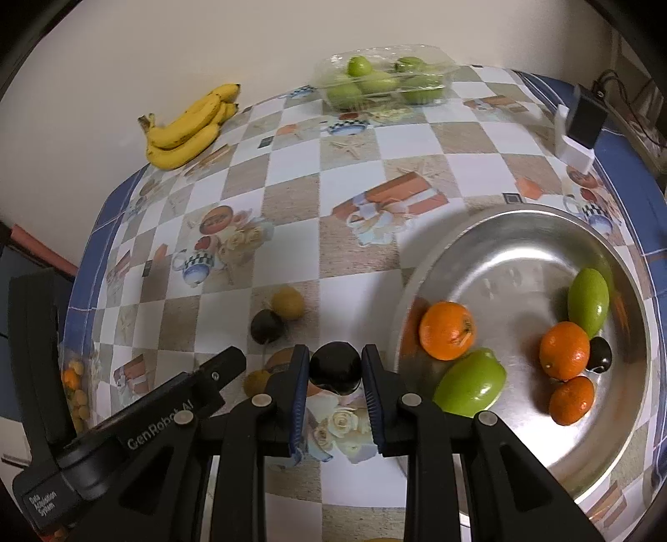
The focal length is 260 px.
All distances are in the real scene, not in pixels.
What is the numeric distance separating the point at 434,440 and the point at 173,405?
0.095 metres

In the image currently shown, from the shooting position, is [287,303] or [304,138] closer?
[287,303]

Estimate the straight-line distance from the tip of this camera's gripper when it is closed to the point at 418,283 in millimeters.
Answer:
68

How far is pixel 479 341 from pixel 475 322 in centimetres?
1.4

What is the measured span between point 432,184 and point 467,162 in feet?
0.170

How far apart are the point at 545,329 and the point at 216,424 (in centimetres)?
21.0

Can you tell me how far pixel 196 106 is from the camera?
1.044ft

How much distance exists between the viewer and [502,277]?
0.162 metres

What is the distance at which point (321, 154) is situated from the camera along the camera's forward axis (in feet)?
0.851

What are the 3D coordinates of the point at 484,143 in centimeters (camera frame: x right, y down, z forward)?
(16.4, -15.6, 20.9)

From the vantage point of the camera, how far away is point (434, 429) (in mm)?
62

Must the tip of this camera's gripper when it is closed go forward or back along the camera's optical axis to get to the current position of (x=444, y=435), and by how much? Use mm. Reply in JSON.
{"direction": "back", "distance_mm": 70}

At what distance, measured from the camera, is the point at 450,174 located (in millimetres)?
206

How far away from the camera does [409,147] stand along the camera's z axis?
23.0 centimetres

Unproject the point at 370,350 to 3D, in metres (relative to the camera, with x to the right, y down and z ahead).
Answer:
(0.017, 0.029, 0.112)

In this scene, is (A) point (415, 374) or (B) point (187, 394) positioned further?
(A) point (415, 374)

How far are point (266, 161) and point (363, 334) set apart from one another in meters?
0.239

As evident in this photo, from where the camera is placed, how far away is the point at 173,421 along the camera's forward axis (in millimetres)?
62

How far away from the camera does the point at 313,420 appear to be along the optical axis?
0.168 metres

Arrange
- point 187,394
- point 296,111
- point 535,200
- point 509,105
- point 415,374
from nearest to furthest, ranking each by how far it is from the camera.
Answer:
point 187,394 < point 415,374 < point 535,200 < point 509,105 < point 296,111

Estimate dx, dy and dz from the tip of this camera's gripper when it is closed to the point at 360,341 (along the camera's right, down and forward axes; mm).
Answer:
(19, 3, 52)

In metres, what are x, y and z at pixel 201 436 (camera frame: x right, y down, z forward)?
(-0.041, 0.047, 0.062)

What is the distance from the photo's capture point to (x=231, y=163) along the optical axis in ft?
1.010

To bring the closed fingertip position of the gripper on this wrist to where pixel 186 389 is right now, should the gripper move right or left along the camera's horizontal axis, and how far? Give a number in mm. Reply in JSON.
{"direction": "left", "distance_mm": 61}

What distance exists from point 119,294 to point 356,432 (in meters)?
0.390

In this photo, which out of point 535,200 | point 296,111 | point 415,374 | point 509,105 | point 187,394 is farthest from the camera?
point 296,111

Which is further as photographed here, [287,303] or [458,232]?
[287,303]
